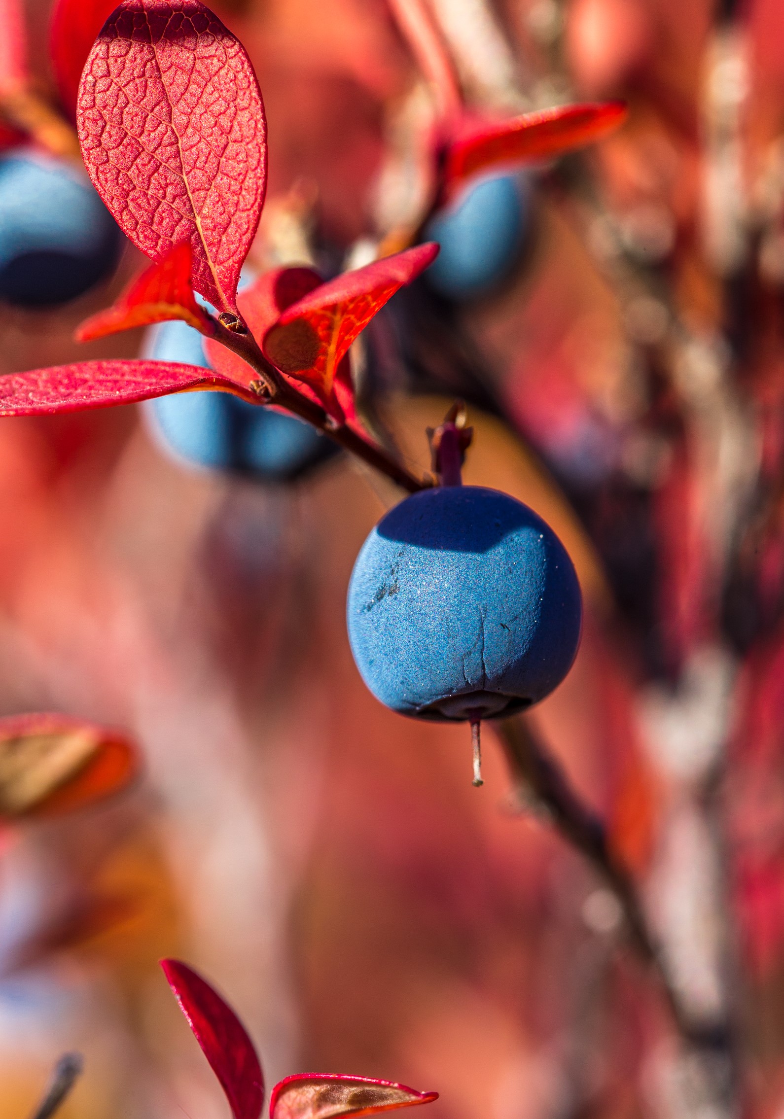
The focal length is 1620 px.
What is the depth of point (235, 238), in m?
0.056
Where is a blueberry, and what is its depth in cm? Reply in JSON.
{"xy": [464, 607], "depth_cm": 5.8}
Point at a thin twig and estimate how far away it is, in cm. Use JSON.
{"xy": [591, 847], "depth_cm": 8.0}
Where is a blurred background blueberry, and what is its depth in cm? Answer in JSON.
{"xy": [226, 422], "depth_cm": 7.5}
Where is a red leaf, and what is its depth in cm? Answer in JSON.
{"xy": [532, 137], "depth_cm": 6.8}
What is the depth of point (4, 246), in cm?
7.7
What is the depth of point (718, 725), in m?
0.097
